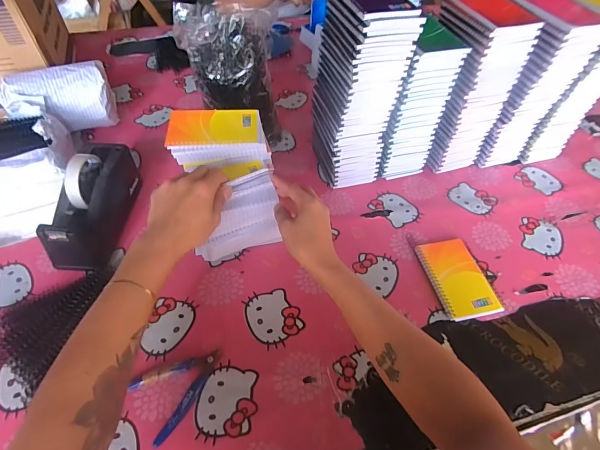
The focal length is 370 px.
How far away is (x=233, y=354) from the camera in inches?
19.38

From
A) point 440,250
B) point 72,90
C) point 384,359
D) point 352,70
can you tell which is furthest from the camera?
point 72,90

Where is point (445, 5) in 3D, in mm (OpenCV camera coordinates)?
(238, -360, 596)

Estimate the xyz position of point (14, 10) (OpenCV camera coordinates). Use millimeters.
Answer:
(-528, -398, 676)

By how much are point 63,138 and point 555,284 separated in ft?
2.917

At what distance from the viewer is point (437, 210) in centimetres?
67.6

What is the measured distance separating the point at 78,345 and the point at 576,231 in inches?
30.57

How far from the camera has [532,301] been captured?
1.847ft

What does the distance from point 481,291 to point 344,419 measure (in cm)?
28.2

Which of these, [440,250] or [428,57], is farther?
[440,250]

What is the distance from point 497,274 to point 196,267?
0.486 meters

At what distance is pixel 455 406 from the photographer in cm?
34.0

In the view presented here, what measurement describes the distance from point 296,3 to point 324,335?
92.4 cm

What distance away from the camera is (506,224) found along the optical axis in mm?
663

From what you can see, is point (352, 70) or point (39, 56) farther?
point (39, 56)

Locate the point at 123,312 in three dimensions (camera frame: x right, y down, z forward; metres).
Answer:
(-0.166, 0.083, 0.344)

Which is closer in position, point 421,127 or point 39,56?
point 421,127

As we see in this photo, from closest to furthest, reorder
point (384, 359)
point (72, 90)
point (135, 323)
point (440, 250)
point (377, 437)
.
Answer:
point (135, 323) < point (384, 359) < point (377, 437) < point (440, 250) < point (72, 90)

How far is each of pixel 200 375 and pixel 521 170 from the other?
72.8 cm

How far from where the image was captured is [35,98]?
677mm

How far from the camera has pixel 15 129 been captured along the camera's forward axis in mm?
666

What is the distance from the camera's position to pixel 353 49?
1.620 ft

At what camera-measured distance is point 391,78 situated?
0.548 meters
